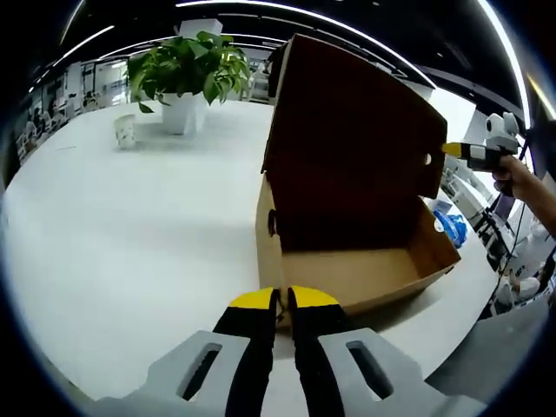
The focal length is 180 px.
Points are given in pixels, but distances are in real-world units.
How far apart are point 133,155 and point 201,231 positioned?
31.2 cm

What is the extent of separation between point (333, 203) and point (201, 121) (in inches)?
18.35

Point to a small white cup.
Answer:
(127, 130)

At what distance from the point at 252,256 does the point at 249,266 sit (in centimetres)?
1.5

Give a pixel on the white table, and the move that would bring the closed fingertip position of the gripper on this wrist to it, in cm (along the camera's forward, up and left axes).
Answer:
[130,234], offset (6.6, 1.1, 21.6)

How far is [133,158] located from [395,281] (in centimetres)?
58.3

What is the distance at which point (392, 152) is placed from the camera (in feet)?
0.729

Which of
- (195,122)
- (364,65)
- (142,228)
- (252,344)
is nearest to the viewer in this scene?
(252,344)

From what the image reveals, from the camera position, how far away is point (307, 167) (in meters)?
0.215

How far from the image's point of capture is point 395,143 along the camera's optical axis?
0.707ft

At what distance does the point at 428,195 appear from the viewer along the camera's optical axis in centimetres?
26.5

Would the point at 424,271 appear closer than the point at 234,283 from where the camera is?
No

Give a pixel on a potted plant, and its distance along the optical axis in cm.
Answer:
[186, 74], 29.2 cm

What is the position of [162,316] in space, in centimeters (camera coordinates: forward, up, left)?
(13.7, -11.6, 12.9)

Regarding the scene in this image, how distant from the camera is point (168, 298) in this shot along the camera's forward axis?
0.504ft

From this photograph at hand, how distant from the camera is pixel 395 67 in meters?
4.003

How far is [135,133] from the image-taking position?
40.4 centimetres

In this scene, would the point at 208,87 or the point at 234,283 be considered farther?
the point at 208,87

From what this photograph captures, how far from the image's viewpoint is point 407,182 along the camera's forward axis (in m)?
0.252

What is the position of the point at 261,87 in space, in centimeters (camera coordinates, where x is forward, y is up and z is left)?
(252.7, 195.7, 38.9)

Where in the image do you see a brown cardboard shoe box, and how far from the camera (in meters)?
(347, 274), 0.222 meters
